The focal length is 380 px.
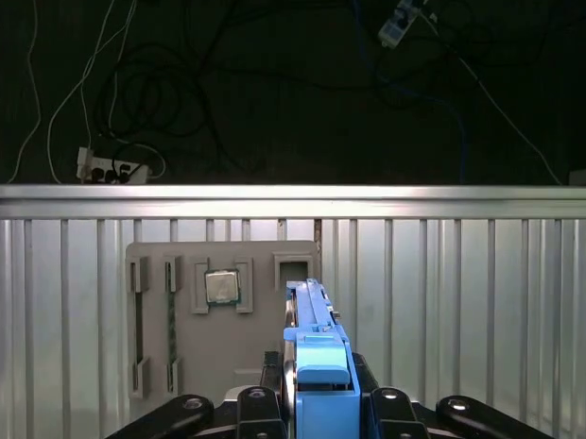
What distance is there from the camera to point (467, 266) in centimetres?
42.6

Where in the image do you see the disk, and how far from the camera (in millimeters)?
(315, 318), 167 millimeters

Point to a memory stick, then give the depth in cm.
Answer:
(170, 323), 38.6 cm

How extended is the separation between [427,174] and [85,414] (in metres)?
1.175

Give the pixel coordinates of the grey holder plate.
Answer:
[226,351]

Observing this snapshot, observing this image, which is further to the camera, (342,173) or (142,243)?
(342,173)

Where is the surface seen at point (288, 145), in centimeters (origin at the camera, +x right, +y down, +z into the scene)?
(-1.4, -24.7, 125.7)

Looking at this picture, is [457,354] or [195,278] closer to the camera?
[195,278]

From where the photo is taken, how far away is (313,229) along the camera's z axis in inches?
16.52

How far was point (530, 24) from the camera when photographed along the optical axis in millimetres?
1292

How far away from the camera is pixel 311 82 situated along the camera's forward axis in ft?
4.128

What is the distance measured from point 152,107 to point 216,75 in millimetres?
238

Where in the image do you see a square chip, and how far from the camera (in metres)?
(222, 288), 0.394 metres

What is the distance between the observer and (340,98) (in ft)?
4.147

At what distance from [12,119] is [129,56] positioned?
1.444 feet

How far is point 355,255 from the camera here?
1.386ft

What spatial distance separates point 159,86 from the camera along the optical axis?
1242 mm

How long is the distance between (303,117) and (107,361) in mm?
1016

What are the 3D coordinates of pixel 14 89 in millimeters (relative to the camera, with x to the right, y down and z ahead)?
(-927, -435, 1231)

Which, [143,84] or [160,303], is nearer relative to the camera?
[160,303]

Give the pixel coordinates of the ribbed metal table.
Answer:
[461,305]

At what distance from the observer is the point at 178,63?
124.2 centimetres
